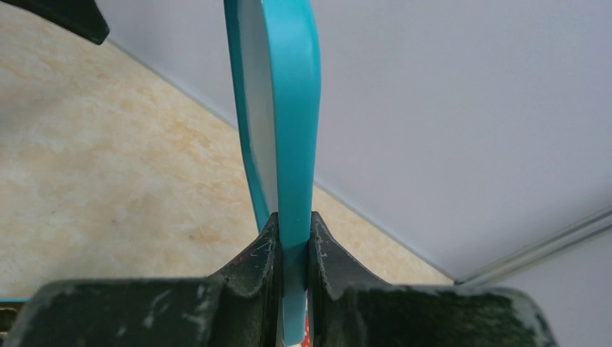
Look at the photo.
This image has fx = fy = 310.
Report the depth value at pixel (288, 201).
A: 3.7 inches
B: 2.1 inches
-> A: 3.7 inches
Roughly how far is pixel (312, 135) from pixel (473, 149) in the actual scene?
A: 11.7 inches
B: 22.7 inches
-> B: 22.7 inches
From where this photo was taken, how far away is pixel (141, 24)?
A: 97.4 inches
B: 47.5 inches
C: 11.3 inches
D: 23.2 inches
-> D: 23.2 inches
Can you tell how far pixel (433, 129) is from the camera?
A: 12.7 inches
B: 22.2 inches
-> B: 22.2 inches
